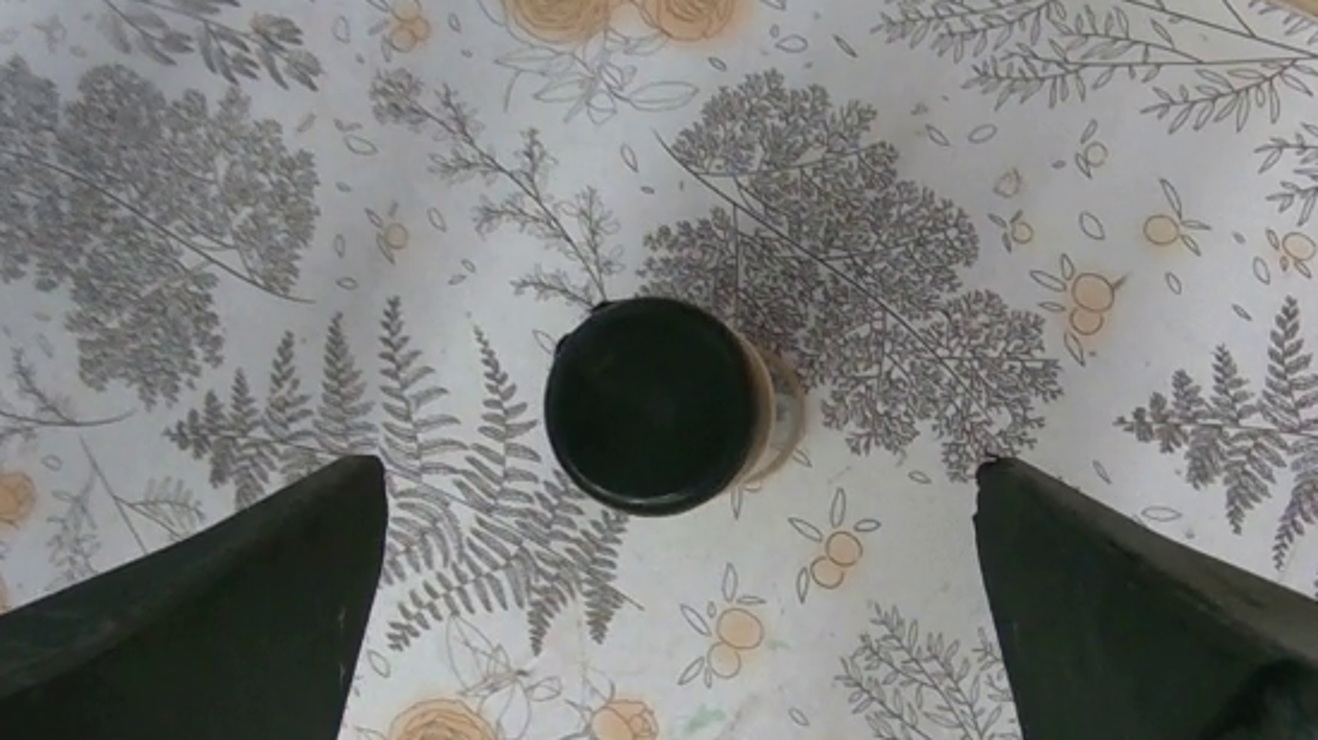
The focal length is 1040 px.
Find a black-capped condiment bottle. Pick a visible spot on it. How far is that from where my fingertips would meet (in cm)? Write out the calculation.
Where the fingertips would meet: pixel (676, 476), depth ≈ 14.9 cm
Black-capped condiment bottle: pixel (676, 408), depth ≈ 19.0 cm
Forward = object depth - fingertip depth = 19.0 - 14.9 = 4.1 cm
Right of the fingertips ≈ 0.0 cm
Down from the fingertips ≈ -0.8 cm
Total distance = √(forward² + right² + down²) = √(4.1² + 0.0² + (-0.8)²) = 4.2 cm
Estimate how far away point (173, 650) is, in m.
0.088
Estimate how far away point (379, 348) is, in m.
0.317
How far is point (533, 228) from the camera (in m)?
0.309
